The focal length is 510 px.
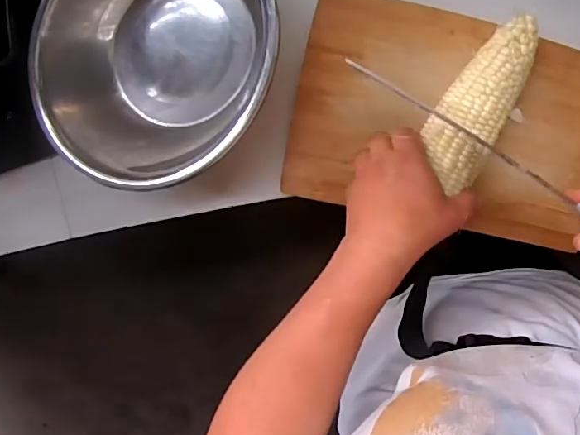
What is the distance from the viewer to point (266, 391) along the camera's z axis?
13.31 inches

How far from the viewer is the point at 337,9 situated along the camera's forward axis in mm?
425

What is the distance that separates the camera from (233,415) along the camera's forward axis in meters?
0.345

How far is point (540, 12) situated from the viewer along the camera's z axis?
42.7cm

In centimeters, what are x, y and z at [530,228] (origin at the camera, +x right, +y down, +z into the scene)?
(23.3, 0.8, 45.5)

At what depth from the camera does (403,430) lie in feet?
0.799

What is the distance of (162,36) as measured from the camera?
1.616 ft

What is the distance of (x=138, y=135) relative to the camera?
18.47 inches

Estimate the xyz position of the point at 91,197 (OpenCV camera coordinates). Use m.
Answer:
(-0.235, -0.027, 0.563)

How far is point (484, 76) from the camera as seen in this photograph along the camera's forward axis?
0.381 metres

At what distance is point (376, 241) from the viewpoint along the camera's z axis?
356 millimetres
